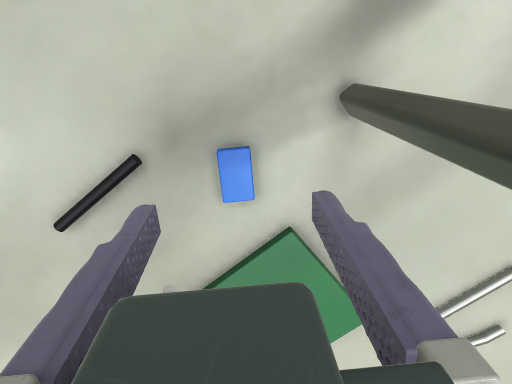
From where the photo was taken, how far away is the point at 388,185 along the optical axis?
0.883 ft

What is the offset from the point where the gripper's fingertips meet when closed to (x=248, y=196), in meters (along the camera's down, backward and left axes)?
(-0.007, -0.088, -0.005)

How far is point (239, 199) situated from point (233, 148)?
0.042 m

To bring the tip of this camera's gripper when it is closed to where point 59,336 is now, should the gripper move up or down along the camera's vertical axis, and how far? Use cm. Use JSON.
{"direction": "down", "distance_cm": 2.7}

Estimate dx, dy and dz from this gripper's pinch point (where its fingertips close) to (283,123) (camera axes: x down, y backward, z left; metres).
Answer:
(-0.063, -0.076, -0.032)

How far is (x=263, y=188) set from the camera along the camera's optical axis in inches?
10.36

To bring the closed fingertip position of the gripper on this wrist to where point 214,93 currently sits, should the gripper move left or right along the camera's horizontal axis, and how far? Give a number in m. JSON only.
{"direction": "left", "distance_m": 0.020}

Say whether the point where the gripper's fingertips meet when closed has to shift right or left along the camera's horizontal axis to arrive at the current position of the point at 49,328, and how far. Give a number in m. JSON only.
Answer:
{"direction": "left", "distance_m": 0.045}

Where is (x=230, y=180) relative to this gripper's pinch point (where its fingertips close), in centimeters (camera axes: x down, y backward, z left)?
(-2.0, -8.2, 0.9)

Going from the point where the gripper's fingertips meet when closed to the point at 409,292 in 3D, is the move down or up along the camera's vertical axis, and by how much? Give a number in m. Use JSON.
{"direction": "down", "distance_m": 0.018}

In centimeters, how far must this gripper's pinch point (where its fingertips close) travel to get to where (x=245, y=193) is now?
8.8

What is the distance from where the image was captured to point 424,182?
0.886ft

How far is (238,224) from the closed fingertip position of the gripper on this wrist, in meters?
0.108

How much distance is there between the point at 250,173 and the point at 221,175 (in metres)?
0.023

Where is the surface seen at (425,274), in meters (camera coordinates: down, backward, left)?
(0.080, -0.307, -0.164)

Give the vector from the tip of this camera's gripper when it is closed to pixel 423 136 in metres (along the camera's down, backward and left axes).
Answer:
(-0.034, 0.033, -0.082)

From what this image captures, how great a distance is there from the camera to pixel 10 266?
27.6 cm

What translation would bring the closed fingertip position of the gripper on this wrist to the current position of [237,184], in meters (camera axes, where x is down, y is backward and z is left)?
(-0.017, -0.084, 0.004)

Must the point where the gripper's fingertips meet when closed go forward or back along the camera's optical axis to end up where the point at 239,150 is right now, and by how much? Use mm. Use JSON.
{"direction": "forward", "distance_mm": 74}
